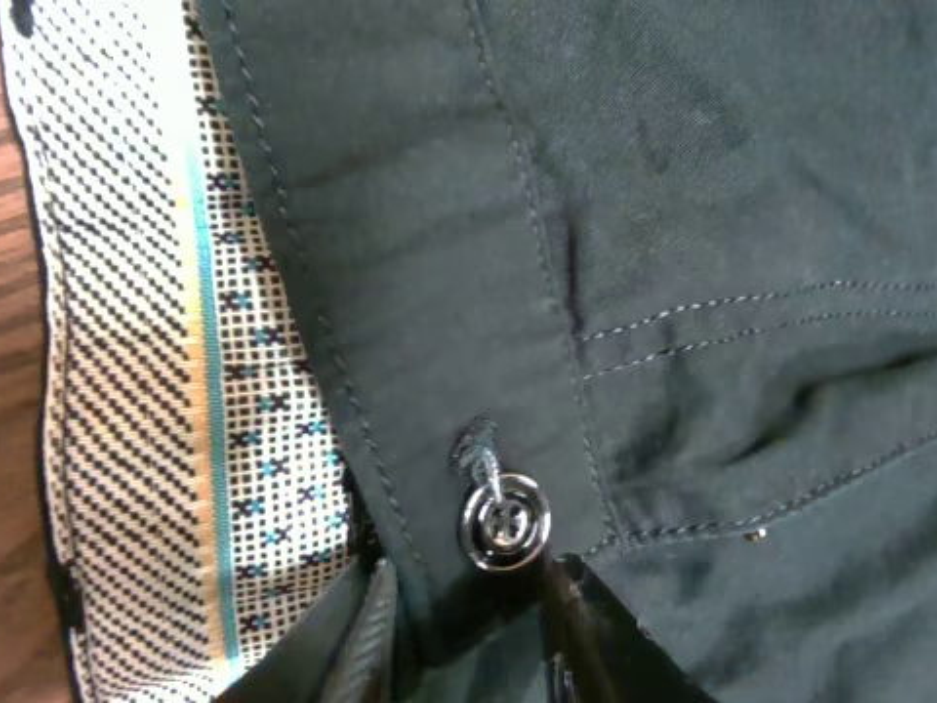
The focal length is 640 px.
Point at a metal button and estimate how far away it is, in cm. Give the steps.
Position in the image: (506, 516)
Endpoints: (505, 475), (505, 571)
Size in the image = 571 − 475 = 96 px
Real size ≈ 1.5 cm
Depth = focal length × real size / size in the image = 640 × 1.5 / 96 = 10.0 cm
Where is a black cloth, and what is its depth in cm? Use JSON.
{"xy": [684, 233], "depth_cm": 12.1}
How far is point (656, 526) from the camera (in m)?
0.115
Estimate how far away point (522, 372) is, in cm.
10.6
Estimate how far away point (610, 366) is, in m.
0.116
